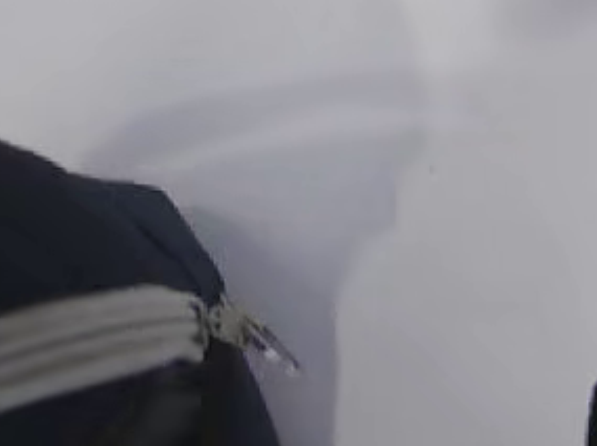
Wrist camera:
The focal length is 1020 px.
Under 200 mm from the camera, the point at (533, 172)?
Nope

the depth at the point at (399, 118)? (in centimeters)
34.7 cm.

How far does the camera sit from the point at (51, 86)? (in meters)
It's roughly 0.370 m from the lens.

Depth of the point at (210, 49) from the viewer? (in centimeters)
36.4 cm.

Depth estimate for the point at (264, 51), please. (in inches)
Approximately 14.2 in.

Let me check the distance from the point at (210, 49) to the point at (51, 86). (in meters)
Around 0.056 m.

